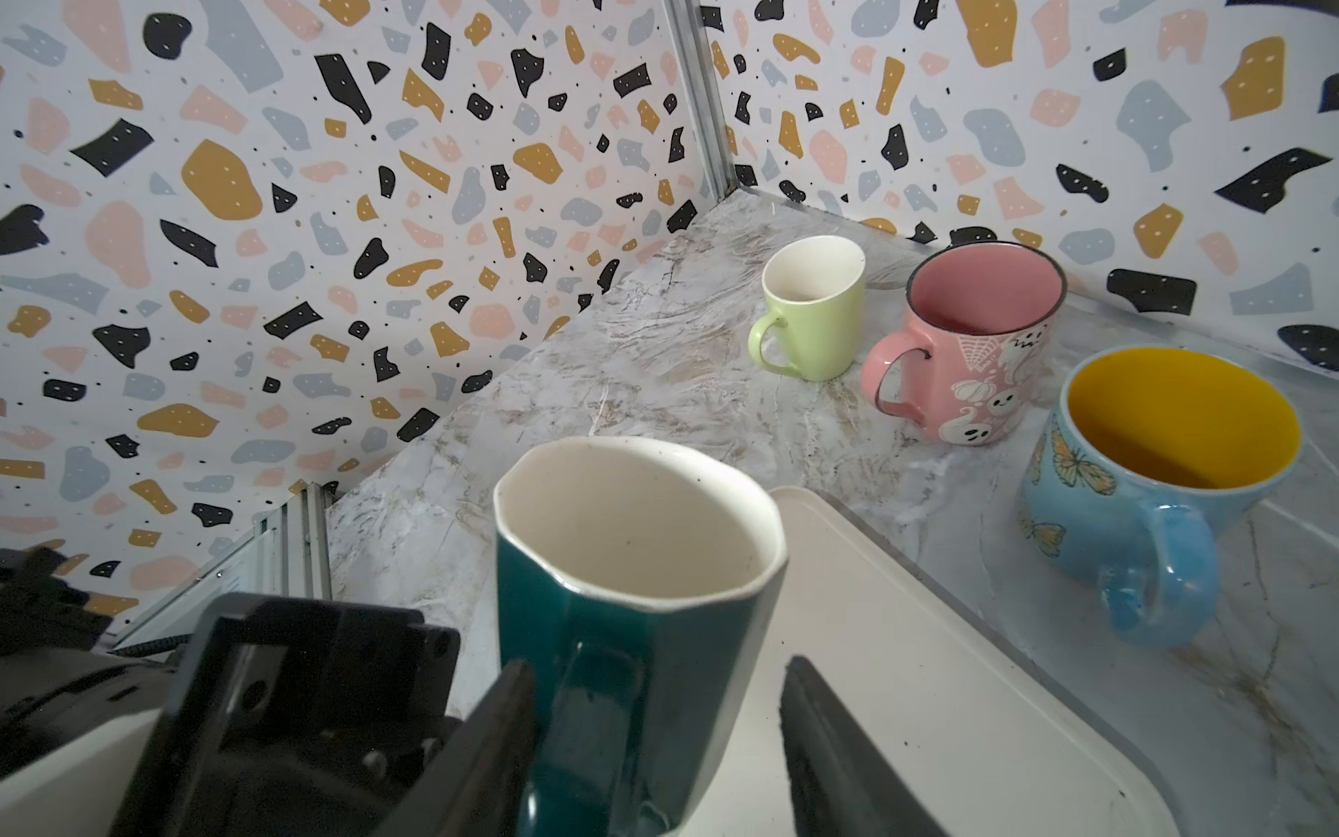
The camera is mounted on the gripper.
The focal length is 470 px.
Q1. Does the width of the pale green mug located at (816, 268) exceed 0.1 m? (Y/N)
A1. N.

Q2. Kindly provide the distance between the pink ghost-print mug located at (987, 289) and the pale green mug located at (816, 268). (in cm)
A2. 13.4

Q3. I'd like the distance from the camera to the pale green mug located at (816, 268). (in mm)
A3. 423

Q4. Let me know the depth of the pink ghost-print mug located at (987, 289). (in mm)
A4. 335

